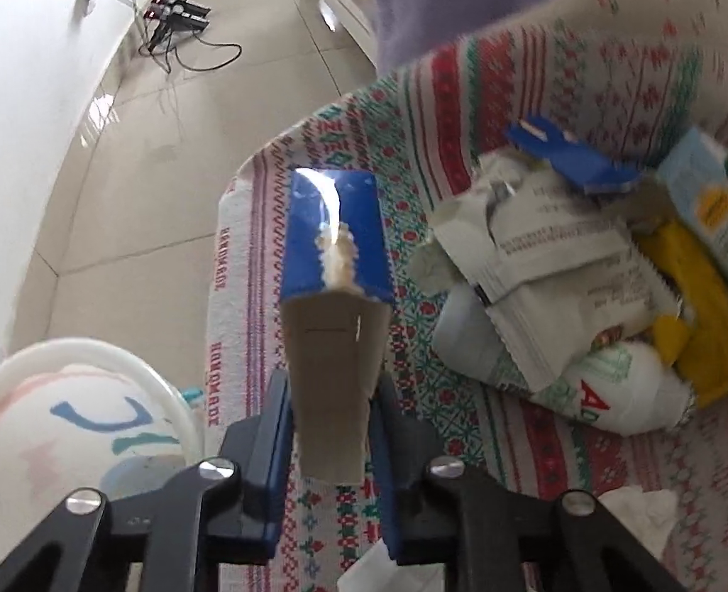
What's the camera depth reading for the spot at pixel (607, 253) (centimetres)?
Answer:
17.3 cm
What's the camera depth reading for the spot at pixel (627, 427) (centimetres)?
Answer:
16.2 cm
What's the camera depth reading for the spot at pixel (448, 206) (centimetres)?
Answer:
18.5 cm
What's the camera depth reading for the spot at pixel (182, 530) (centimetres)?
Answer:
6.0 cm
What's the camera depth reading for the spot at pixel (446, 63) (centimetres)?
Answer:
21.7 cm
